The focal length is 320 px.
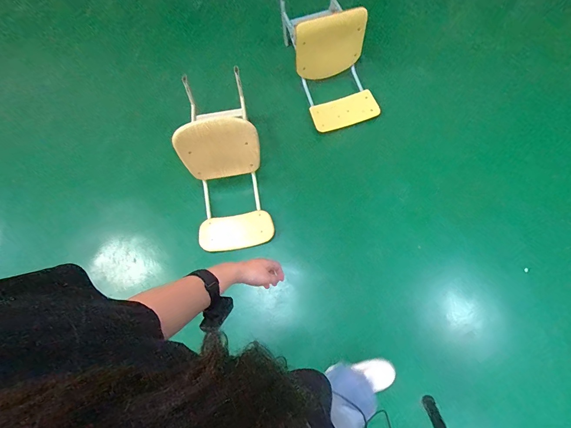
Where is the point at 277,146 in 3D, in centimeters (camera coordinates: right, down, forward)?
(-4.9, -38.5, 184.5)

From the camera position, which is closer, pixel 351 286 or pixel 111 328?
pixel 111 328

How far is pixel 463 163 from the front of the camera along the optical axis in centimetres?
209.0

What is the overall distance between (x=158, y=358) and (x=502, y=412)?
1.720 meters

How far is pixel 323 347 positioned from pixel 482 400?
75.6cm

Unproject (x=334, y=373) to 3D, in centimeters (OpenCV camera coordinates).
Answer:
(17.3, 56.0, 112.8)

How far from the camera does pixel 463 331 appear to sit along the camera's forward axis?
1.496 metres

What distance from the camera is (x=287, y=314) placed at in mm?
1535

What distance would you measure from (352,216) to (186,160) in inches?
35.32

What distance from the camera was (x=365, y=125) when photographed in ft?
6.655

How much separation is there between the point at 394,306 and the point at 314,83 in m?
1.422

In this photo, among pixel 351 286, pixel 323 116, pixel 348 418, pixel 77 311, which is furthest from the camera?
pixel 323 116

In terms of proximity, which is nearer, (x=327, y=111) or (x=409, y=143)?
(x=327, y=111)

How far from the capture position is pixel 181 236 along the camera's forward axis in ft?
5.403

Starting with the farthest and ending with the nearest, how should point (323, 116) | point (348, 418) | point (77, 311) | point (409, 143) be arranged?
1. point (409, 143)
2. point (323, 116)
3. point (348, 418)
4. point (77, 311)

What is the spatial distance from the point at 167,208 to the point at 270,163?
2.053ft

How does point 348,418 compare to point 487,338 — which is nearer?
point 348,418

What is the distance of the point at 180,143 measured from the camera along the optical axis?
4.455ft

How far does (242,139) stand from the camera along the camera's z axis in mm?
1441

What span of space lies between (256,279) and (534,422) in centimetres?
158.2

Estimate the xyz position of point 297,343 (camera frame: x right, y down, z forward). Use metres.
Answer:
(0.056, 0.628, 1.558)

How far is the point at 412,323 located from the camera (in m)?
1.663

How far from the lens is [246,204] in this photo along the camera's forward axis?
1.865m
